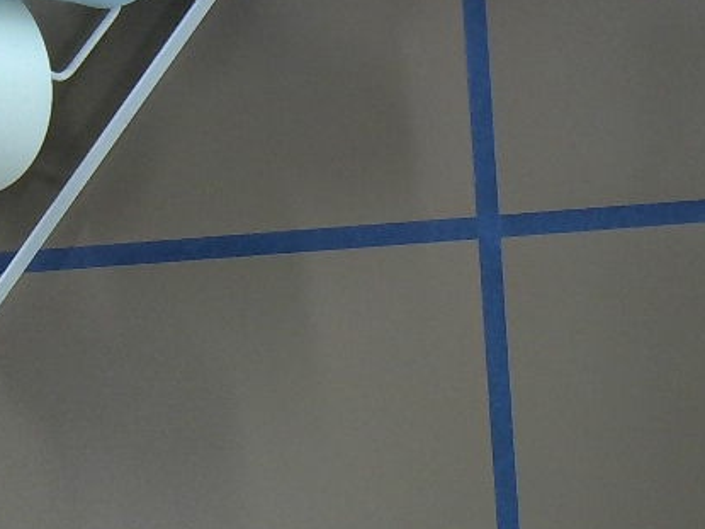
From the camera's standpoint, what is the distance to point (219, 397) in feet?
1.181

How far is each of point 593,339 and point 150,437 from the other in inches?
8.10

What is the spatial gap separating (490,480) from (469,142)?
152mm

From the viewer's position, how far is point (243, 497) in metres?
0.359

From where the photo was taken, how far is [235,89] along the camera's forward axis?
0.358m

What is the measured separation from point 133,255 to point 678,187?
24.4 cm

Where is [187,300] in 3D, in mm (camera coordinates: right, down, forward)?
(-74, 16, 361)

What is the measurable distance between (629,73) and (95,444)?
0.955ft

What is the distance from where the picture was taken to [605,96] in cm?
34.6

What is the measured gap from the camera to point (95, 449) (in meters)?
0.365

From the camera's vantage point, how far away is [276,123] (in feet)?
1.172

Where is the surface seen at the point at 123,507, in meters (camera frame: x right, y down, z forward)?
(-0.106, 0.112, 0.364)

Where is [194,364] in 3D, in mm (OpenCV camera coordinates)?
(-72, 46, 361)

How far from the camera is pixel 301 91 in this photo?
0.356 metres

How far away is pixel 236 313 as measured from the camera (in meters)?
0.359

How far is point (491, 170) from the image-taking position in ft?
1.148

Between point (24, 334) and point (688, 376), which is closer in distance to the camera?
point (688, 376)

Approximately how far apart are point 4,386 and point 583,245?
27.1cm

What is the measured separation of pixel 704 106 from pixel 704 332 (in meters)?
0.099
